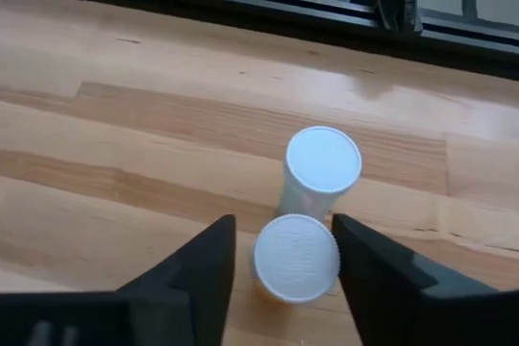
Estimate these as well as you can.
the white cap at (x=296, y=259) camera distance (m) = 0.090
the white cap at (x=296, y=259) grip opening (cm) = 2.5
